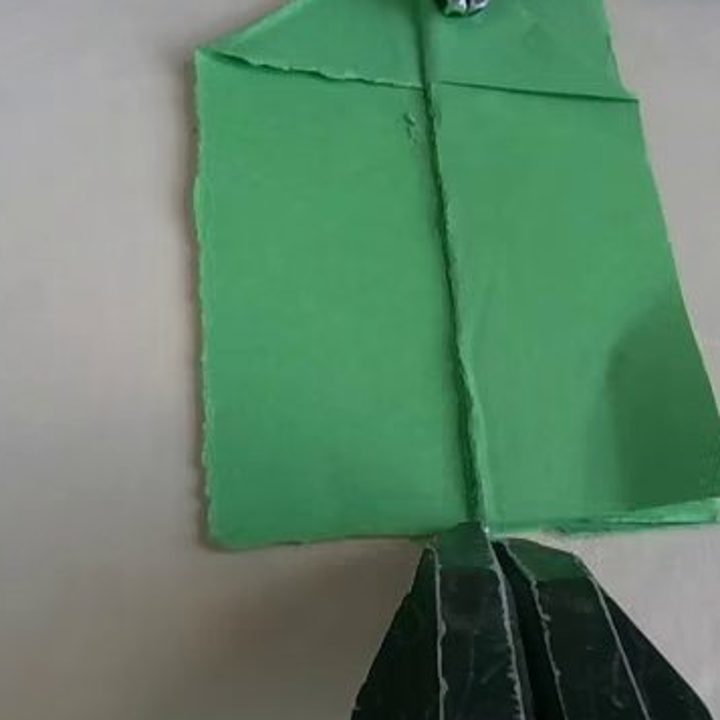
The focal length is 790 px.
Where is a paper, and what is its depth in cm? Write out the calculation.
Pixel: (448, 335)
Edge pixels: (202, 268), (667, 247)
Size in pixels = √((667 − 202)² + (268 − 247)²) = 465 px
Physical size ≈ 7.3 cm
Depth = focal length × physical size ÷ size in pixels = 790 × 7.3 ÷ 465 = 12.4 cm
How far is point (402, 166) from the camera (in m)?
0.124
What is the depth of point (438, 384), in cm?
11.3
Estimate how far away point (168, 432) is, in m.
0.103
